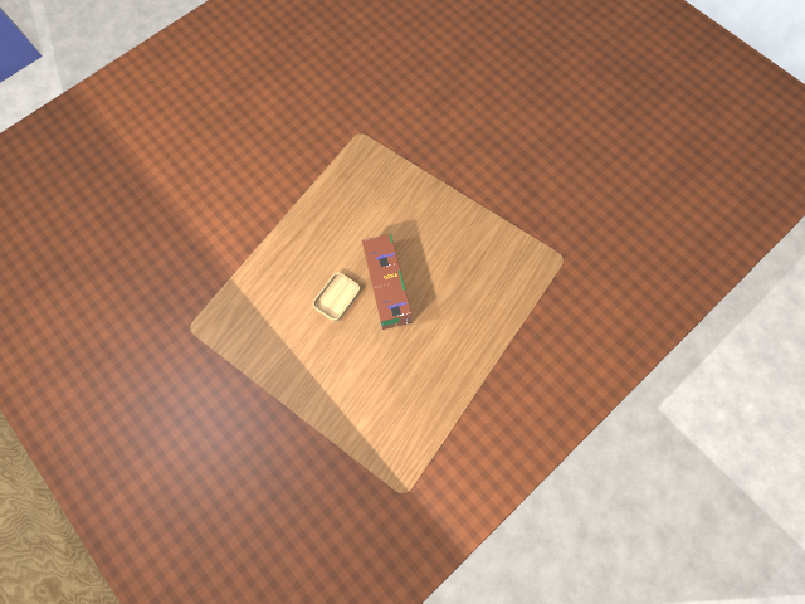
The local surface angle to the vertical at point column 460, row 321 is 90°.
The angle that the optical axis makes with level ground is 72°.
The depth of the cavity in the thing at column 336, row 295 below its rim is 1.3 cm.
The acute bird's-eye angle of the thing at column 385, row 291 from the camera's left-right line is 77°.
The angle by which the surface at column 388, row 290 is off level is 0°.
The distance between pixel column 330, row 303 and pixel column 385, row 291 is 10.9 cm.
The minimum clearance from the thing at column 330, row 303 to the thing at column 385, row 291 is 2.1 cm.
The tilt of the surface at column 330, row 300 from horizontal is 1°.
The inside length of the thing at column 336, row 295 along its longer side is 7.0 cm.
